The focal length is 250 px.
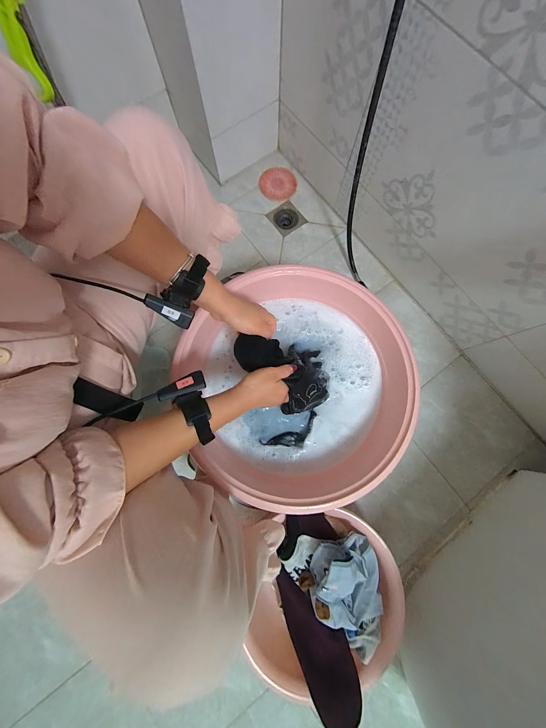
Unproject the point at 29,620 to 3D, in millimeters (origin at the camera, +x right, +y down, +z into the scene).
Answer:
(-637, 671, 655)

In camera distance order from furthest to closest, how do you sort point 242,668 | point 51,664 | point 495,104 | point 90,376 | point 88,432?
point 242,668 → point 51,664 → point 495,104 → point 90,376 → point 88,432

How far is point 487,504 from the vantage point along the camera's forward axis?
0.697 meters

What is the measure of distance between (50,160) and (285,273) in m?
0.377

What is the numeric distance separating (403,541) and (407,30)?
109.7 centimetres

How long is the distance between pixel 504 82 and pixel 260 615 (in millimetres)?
1123

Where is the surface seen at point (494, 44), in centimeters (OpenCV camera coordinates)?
(32.3, -46.6, 36.6)

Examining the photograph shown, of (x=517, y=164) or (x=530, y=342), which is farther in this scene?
(x=530, y=342)

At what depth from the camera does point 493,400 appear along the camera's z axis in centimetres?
74.1

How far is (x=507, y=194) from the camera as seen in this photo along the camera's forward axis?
0.452 m

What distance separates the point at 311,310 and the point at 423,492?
23.60 inches

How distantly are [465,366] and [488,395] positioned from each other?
4.10 inches

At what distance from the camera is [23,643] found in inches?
25.41

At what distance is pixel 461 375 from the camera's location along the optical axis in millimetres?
762

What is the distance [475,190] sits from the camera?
1.609 feet

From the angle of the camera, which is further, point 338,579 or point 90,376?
point 338,579

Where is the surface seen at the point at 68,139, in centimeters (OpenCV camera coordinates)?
(-19.2, -21.1, 23.5)

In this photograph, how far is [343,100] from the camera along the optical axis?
0.603 metres

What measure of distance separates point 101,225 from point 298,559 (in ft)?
2.161

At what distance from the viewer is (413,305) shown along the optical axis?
0.793m

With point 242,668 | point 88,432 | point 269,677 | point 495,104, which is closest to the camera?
point 88,432

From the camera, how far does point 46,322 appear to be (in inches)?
10.36

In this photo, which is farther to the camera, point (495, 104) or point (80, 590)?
point (80, 590)
